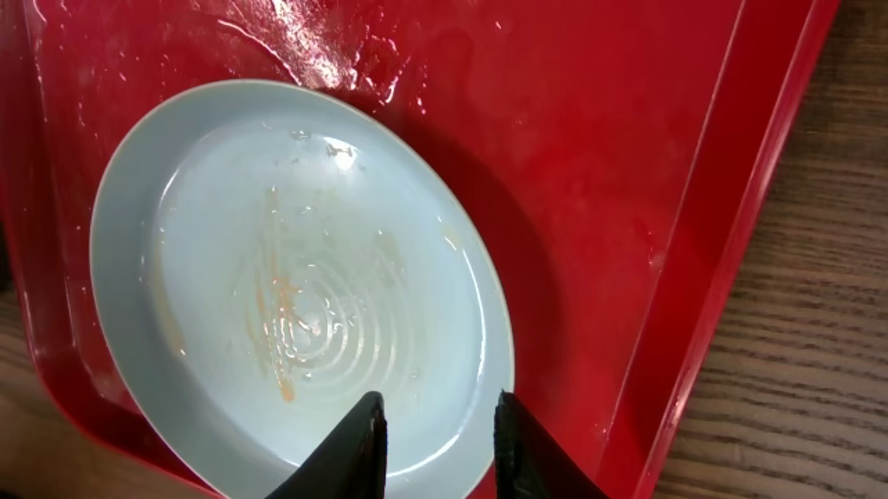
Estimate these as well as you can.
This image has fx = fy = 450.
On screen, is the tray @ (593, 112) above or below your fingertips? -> above
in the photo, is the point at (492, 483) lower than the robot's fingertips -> yes
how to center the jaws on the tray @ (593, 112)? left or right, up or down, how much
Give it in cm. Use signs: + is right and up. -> +4.6, +5.2
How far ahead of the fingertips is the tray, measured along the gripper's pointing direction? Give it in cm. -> 6.8
